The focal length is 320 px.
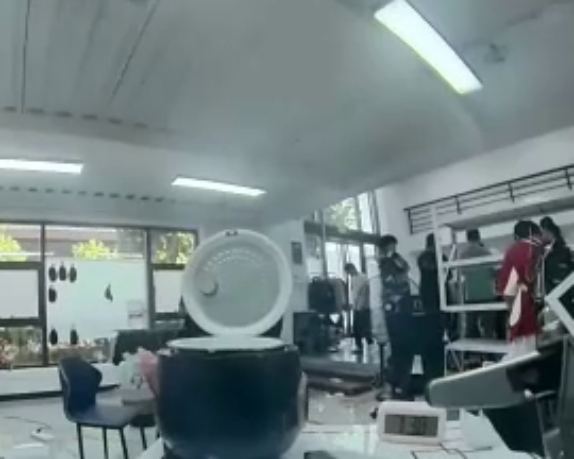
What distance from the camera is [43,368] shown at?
3136 mm

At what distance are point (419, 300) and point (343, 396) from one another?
1.648 m

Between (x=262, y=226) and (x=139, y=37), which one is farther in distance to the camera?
(x=262, y=226)

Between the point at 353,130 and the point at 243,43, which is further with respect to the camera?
the point at 353,130

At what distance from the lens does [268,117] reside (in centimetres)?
325.0

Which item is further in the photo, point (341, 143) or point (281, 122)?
point (341, 143)

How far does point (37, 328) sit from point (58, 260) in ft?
3.399

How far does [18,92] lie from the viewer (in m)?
1.945

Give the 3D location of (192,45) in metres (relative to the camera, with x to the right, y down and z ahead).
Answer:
(-0.569, -1.322, 2.151)

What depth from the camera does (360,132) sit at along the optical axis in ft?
12.186

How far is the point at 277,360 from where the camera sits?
0.512 metres

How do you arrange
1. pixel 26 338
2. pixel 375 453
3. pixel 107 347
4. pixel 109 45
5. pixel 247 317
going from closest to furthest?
pixel 375 453, pixel 247 317, pixel 109 45, pixel 26 338, pixel 107 347

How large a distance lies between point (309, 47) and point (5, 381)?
492.6 centimetres

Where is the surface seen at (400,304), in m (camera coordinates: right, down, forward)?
(1.013, 0.618, 2.882)

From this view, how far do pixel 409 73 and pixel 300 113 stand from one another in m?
1.026

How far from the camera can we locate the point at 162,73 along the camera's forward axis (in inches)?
92.02

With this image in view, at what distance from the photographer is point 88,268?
3.975 metres

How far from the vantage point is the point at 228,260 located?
792 mm

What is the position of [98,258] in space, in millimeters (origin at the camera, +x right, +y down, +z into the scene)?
(-2691, 333, 4122)

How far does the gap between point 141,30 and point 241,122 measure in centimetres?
144.1

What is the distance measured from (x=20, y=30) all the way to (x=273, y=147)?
9.131 feet

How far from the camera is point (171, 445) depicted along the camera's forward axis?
441 mm

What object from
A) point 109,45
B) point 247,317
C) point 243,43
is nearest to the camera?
point 247,317
